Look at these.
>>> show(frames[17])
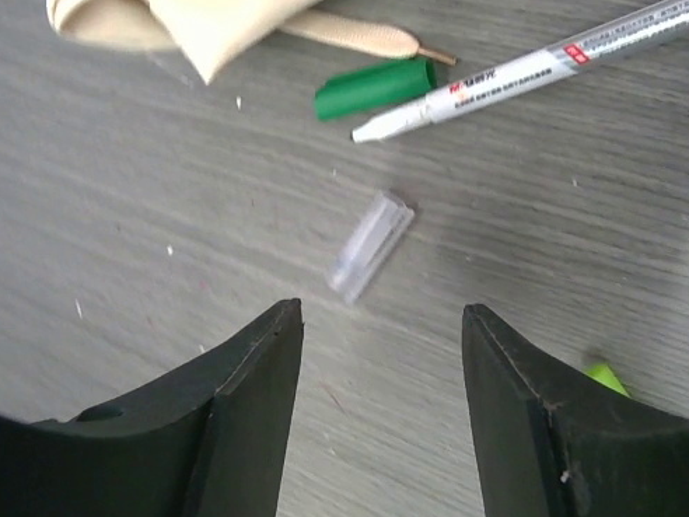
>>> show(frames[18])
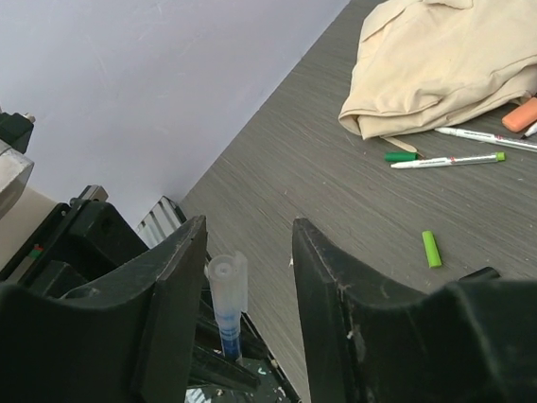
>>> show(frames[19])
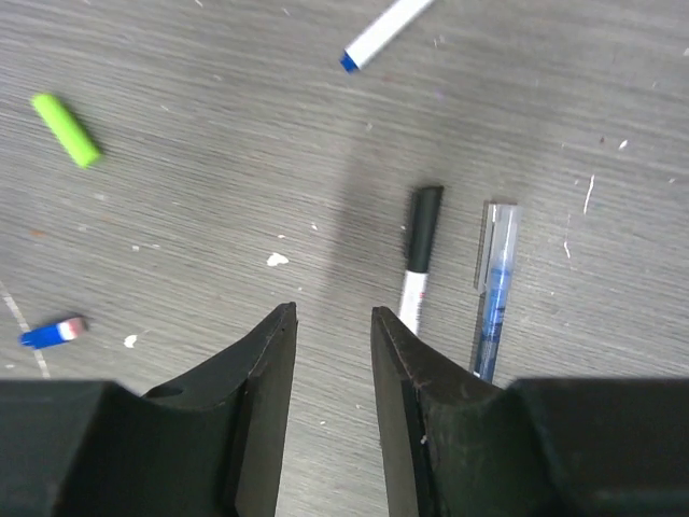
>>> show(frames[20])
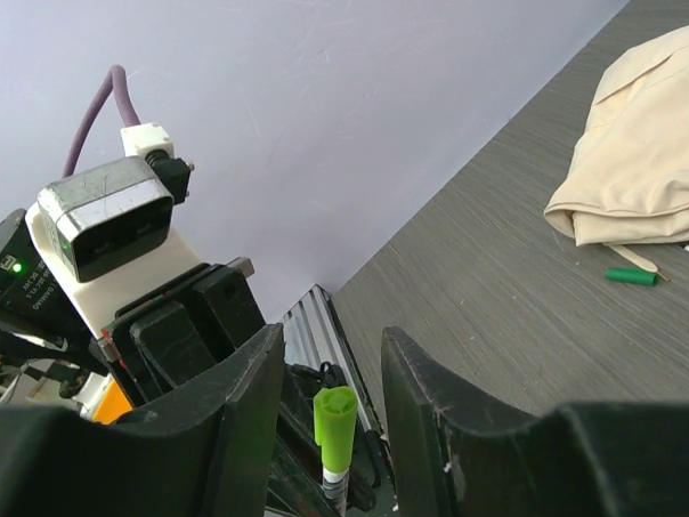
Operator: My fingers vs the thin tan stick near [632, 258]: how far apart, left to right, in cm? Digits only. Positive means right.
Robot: 28.1
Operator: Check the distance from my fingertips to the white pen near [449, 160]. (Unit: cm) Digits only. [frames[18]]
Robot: 38.1
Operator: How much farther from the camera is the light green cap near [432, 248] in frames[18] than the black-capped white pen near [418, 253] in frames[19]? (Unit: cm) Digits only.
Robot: 20.0
